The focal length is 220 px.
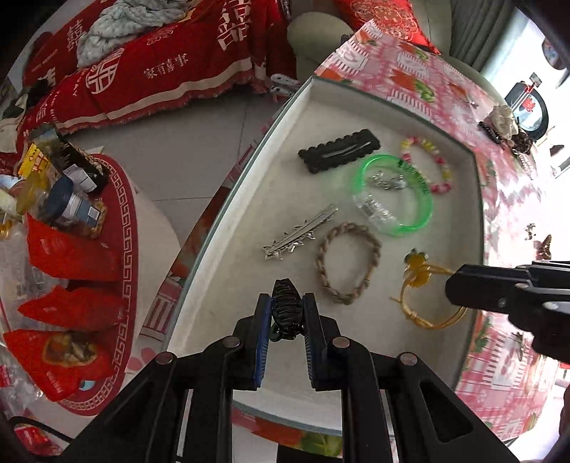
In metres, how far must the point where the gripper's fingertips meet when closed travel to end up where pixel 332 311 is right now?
0.04

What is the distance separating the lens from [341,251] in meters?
0.16

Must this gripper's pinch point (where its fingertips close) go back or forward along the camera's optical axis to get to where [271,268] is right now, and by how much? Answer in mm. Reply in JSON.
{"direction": "forward", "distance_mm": 28}

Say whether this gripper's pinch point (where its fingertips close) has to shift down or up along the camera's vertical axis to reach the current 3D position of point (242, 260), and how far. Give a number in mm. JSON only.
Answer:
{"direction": "up", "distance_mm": 23}

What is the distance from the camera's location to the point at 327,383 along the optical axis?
65 millimetres

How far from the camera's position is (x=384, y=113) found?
194 millimetres

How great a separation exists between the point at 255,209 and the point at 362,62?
1.109 ft

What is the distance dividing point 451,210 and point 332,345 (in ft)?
0.65

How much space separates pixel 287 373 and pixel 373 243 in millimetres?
118

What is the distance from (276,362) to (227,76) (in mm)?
1004

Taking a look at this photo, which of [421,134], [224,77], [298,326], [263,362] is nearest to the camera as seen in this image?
[263,362]

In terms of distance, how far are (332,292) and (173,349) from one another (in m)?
0.12

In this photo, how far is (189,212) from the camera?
0.75 metres

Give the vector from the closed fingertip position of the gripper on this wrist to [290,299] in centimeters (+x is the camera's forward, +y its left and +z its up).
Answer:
(-1.0, -0.2, 0.4)

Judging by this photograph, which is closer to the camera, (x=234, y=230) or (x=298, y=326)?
(x=298, y=326)

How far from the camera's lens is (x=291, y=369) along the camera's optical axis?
13.9 cm

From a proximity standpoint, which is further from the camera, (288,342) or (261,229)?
(261,229)

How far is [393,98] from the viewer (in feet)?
0.77

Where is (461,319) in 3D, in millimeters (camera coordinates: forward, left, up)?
(136, -149, -65)

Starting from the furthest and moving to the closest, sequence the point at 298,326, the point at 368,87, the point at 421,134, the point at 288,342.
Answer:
the point at 368,87 → the point at 421,134 → the point at 288,342 → the point at 298,326

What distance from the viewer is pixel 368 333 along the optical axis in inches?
5.79

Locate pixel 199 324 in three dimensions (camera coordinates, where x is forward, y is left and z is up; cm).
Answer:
(14.3, 6.4, -5.9)

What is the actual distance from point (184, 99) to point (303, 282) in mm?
1069

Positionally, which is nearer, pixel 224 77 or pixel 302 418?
pixel 302 418

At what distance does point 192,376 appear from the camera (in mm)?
63

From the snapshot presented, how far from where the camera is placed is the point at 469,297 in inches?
3.52

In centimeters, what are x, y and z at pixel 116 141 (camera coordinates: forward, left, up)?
(84.0, 94.0, 56.1)
